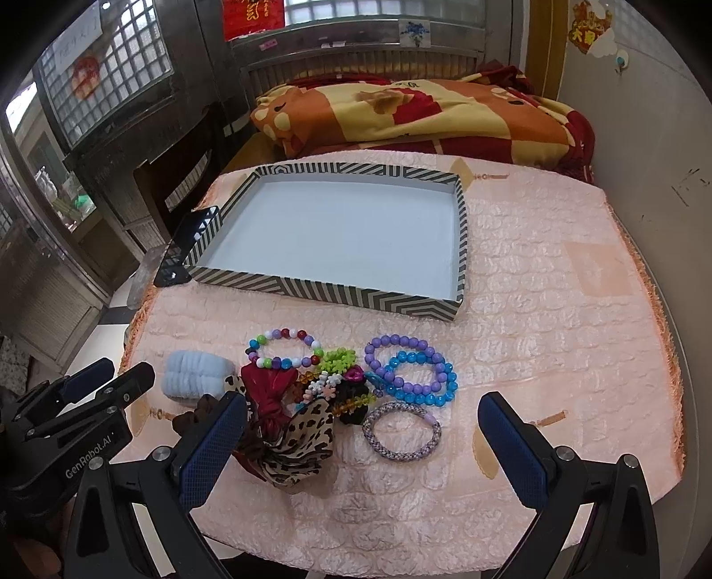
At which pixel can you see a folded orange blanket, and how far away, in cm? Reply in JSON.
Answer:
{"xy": [423, 114], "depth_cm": 36.2}

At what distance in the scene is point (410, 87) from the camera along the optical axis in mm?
412

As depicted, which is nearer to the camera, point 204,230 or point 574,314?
point 574,314

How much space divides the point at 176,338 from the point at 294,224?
215 mm

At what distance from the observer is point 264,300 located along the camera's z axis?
0.294 meters

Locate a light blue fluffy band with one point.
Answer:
[196,372]

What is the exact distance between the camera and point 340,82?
1.567 feet

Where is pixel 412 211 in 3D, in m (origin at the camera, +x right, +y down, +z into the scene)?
(0.072, -0.140, 0.346)

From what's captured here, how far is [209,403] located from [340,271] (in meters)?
0.194

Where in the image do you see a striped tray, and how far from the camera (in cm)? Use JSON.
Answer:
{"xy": [329, 292], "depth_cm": 26.3}

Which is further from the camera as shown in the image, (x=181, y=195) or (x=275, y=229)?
(x=181, y=195)

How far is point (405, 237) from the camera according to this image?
0.323 m

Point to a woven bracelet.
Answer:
[401, 430]

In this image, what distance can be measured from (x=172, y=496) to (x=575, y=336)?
353 mm

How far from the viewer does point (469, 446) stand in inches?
7.97

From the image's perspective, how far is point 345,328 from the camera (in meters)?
0.269

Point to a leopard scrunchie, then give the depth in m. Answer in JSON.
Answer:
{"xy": [307, 439], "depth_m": 0.186}

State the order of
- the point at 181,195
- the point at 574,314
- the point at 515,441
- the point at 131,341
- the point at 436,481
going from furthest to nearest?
the point at 181,195 > the point at 131,341 > the point at 574,314 > the point at 436,481 > the point at 515,441

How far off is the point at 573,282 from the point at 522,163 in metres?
0.265

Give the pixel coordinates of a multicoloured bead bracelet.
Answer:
[285,350]

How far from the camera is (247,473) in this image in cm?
20.3

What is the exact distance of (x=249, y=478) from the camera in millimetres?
200

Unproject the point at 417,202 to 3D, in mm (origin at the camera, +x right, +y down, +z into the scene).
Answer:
(82, -158, 356)
